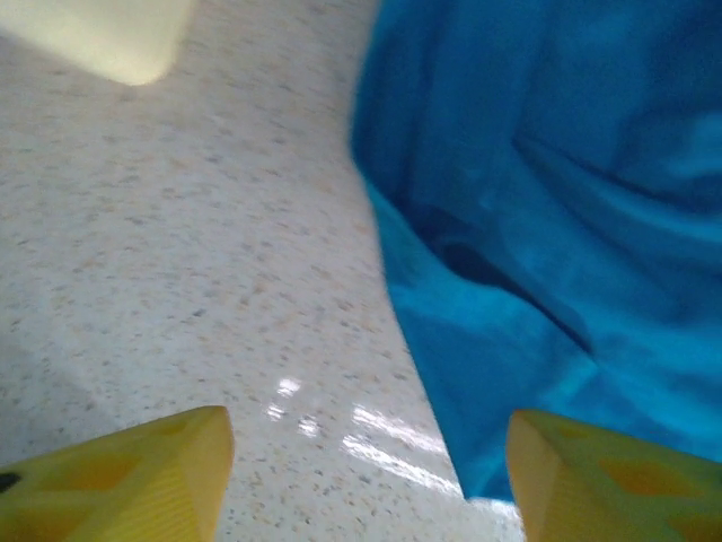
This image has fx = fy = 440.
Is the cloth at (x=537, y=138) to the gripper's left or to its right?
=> Right.
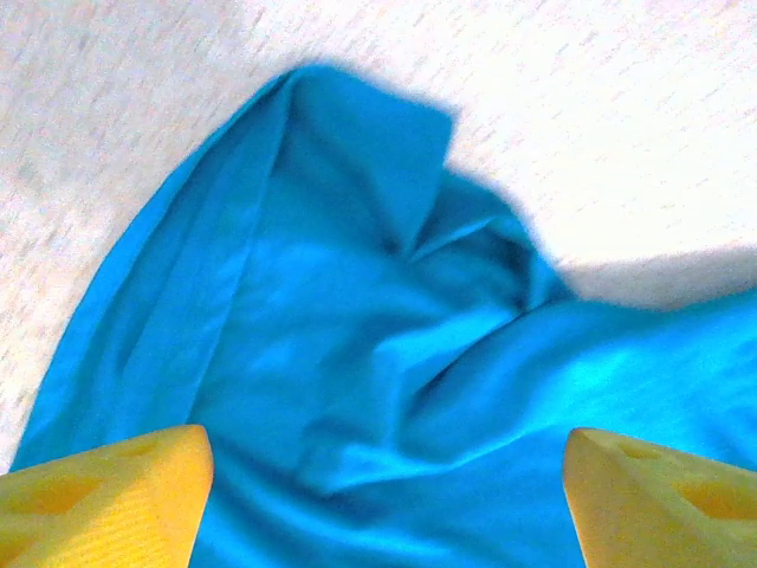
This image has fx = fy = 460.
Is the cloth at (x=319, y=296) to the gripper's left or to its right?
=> Left.
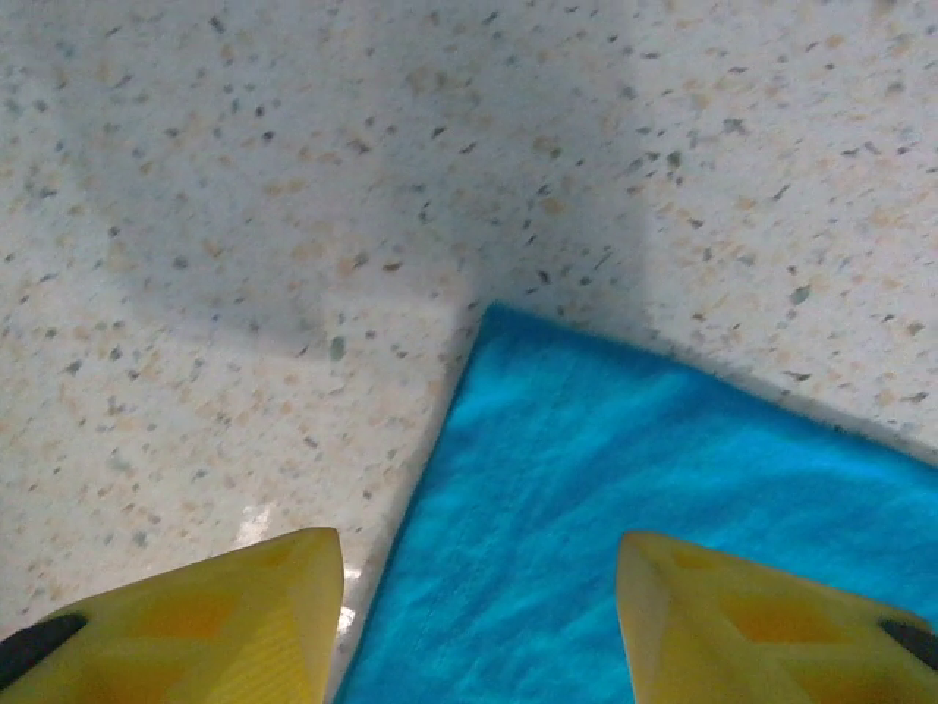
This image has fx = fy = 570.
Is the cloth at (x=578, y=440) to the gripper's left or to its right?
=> Right.
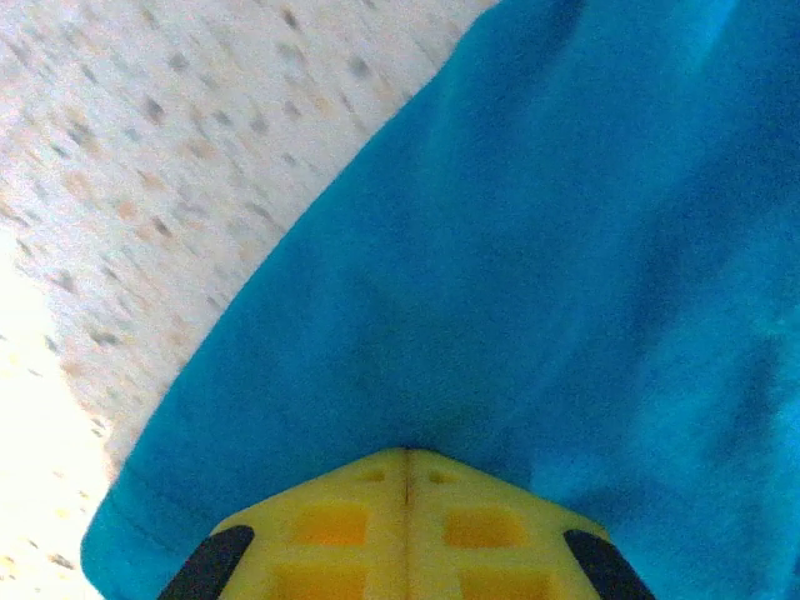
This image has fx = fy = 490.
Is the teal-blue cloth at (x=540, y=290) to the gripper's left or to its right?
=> Right.
